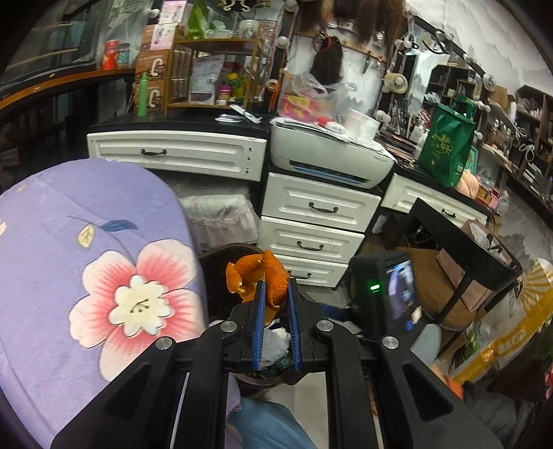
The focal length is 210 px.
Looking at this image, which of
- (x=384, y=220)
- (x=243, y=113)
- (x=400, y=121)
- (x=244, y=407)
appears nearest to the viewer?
(x=244, y=407)

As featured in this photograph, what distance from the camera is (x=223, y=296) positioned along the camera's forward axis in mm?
548

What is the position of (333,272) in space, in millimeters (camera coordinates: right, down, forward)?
(264, 190, 962)

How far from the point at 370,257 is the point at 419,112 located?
1.118 meters

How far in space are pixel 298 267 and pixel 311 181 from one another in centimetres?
41.4

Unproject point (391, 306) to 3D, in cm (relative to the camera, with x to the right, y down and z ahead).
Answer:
(8.4, 5.5, 13.3)

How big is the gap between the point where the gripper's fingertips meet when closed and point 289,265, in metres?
0.813

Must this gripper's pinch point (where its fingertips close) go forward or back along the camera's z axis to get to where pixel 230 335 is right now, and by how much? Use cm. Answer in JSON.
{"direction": "back", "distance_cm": 5.7}

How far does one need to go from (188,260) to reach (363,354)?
0.624 feet

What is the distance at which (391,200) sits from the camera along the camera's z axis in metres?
0.748

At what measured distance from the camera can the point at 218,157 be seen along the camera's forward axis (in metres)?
0.647

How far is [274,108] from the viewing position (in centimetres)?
82.9

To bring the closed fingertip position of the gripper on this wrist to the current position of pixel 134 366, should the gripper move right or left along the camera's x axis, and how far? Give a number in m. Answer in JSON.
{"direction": "left", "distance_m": 0.049}

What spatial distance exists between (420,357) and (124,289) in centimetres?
25.9

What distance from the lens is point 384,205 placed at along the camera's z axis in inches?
30.00

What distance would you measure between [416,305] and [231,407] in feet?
0.818

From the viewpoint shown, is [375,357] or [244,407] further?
[244,407]

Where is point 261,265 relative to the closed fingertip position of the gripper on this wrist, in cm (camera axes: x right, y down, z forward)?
(-1.0, -1.3, 0.5)

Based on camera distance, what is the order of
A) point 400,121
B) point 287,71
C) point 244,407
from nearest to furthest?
1. point 244,407
2. point 287,71
3. point 400,121

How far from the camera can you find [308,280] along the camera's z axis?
999mm

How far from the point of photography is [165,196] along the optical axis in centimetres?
29.0

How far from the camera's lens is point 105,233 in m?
0.203

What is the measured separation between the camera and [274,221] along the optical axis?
0.795 m

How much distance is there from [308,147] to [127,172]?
1.592 ft

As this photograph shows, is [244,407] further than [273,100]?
No

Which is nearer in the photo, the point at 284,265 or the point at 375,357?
the point at 375,357

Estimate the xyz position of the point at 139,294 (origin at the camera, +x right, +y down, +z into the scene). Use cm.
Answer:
(-12.9, 5.9, 16.1)
